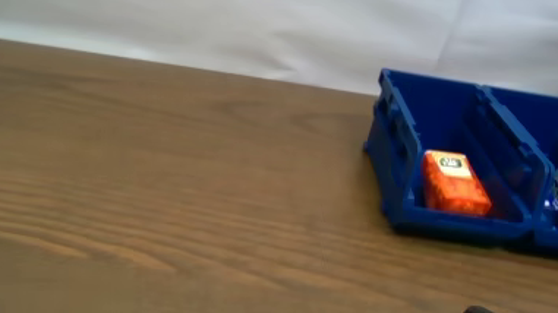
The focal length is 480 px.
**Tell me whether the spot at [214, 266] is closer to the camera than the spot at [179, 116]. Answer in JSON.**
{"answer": true}

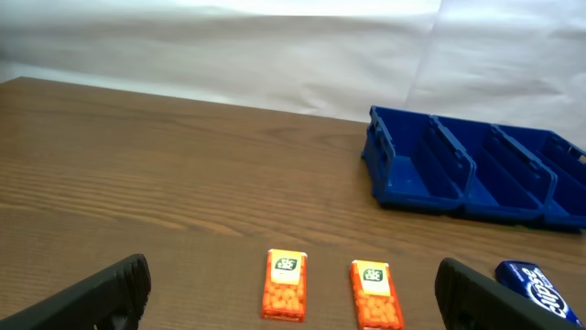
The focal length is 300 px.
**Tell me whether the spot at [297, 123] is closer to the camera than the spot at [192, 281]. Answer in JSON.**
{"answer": false}

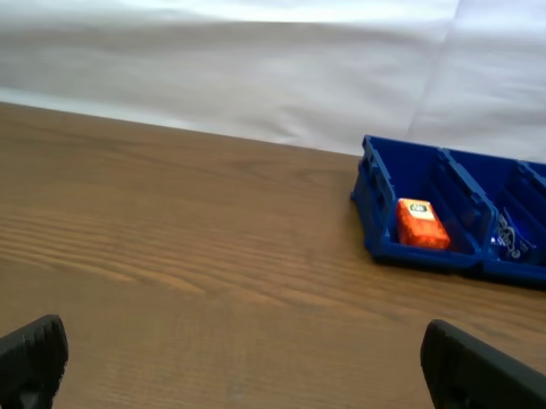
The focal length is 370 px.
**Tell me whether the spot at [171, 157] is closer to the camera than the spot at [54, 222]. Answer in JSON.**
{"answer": false}

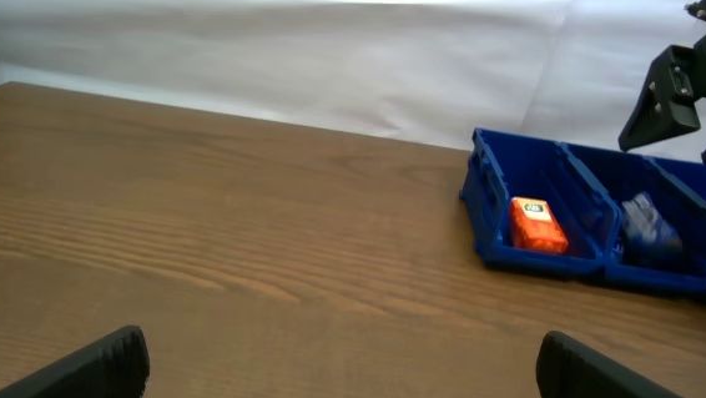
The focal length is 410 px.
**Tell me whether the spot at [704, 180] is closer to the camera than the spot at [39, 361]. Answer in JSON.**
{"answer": false}

